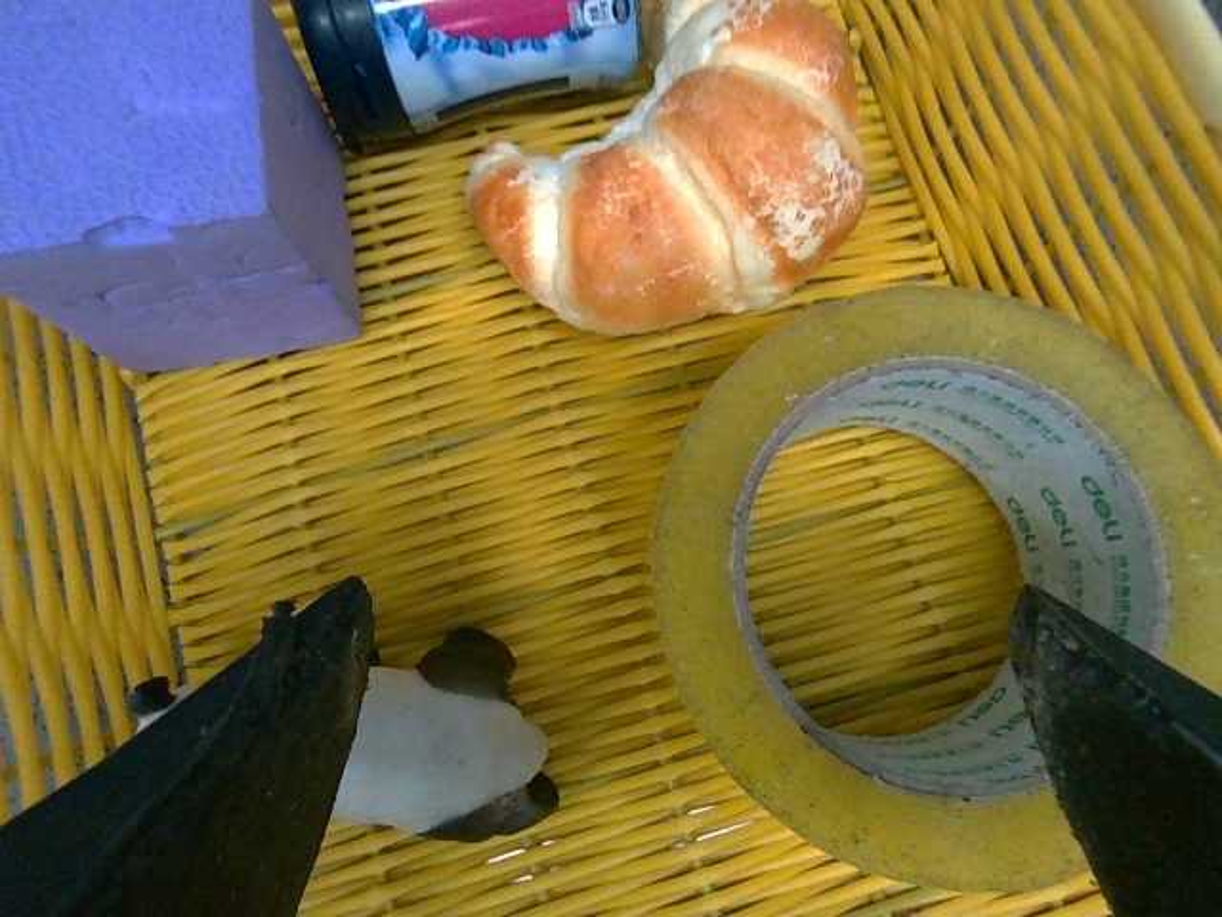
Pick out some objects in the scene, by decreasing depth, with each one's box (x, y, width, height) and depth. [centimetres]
yellow wicker basket: [0, 0, 1222, 917], 19.3 cm
croissant: [466, 0, 401, 334], 15.7 cm
yellow tape roll: [655, 287, 567, 603], 14.9 cm
white black toy animal: [128, 629, 431, 213], 13.9 cm
purple foam block: [0, 0, 361, 371], 13.8 cm

